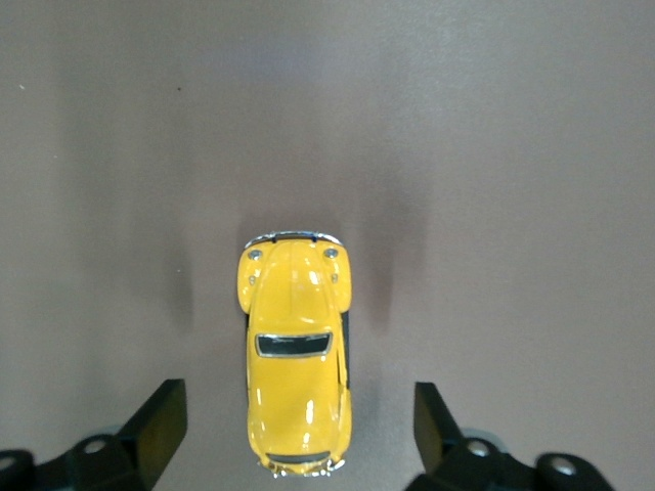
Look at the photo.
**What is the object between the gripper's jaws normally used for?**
It is a toy, normally used for play or display.

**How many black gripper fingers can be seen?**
Two black gripper fingers can be seen.

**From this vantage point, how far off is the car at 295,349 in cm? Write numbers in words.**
Fifteen centimetres.

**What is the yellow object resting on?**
It is resting on a plain grey surface.

